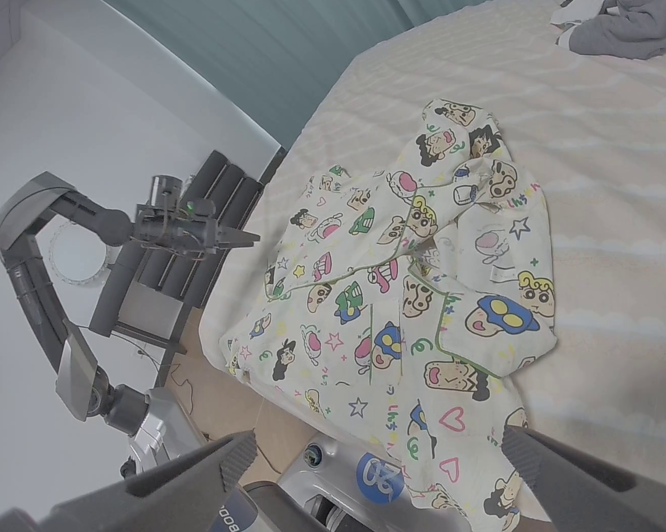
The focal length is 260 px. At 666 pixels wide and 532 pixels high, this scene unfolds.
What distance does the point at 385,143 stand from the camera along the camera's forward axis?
0.501 meters

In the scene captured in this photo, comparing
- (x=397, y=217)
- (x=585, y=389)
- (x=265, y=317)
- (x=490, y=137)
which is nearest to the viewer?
(x=585, y=389)

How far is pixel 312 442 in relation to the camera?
46.5 cm

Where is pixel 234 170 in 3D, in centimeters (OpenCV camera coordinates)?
(-86.7, -83.9, 223.6)

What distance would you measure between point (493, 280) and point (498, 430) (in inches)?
5.34

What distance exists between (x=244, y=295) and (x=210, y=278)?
1652 mm

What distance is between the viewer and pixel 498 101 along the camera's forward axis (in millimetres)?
354

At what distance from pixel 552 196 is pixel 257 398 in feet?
4.120

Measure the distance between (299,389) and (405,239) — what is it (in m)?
0.245

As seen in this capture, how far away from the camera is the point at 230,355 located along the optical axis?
0.471 m

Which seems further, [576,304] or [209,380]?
[209,380]

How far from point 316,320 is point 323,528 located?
28.5cm

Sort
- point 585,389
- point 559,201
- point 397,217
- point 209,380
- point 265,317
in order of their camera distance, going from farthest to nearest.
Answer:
point 209,380 → point 265,317 → point 397,217 → point 559,201 → point 585,389

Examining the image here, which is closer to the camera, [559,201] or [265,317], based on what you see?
[559,201]

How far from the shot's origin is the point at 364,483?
355 mm

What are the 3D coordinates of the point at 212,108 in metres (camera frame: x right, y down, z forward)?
(-1.044, -1.349, 2.043)

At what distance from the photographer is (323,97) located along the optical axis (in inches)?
73.87

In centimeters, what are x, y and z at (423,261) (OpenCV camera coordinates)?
(10.4, -0.7, 29.6)

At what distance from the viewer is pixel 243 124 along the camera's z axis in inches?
88.48

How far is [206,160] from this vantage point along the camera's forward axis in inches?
81.63

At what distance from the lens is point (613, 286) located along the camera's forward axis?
14.6 centimetres

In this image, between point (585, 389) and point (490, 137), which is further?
point (490, 137)

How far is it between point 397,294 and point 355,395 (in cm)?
12.5
